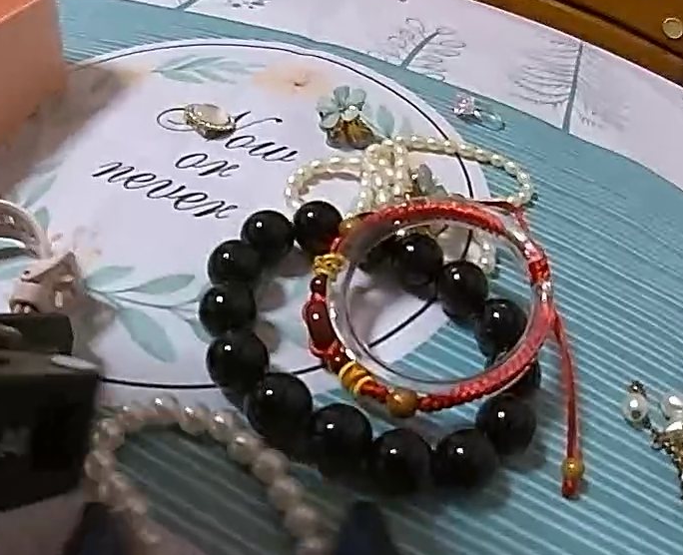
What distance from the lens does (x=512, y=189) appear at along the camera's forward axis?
22.3cm

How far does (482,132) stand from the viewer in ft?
0.81

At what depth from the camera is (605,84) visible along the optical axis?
31.3cm

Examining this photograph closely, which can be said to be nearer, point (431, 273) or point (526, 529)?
point (526, 529)

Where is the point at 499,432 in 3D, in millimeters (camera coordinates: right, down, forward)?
(38, 35, 137)

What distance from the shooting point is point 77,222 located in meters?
0.18

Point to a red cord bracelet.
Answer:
[437, 311]

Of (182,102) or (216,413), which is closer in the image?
(216,413)

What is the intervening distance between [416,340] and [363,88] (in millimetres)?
137

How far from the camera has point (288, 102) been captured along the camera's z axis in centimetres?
24.3

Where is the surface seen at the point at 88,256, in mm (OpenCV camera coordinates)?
(-75, -8, 171)

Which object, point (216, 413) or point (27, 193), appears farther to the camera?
point (27, 193)

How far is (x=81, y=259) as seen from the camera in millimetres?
170

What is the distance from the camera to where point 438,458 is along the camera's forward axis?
0.428 feet

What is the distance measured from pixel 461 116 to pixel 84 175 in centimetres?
15.5

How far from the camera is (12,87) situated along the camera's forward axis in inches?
8.09

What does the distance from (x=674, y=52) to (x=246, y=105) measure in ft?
2.58

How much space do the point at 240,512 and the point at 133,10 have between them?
0.29 meters

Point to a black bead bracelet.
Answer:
(341, 439)
